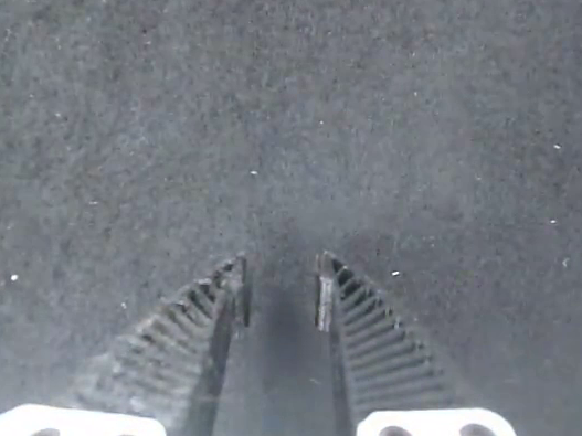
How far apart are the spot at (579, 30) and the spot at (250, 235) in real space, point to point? 4.8in.
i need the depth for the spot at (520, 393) 5.7in.
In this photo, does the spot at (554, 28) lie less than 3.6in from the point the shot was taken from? No.
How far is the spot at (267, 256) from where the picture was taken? 5.6in.
